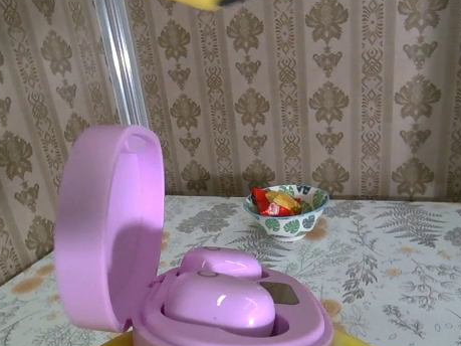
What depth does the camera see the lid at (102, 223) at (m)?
0.057 m from the camera.
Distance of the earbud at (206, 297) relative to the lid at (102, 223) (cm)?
Close to 2.3 cm.
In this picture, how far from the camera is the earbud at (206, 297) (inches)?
It's roughly 2.7 in from the lens.
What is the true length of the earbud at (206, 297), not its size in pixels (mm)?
Roughly 20 mm at its longest.
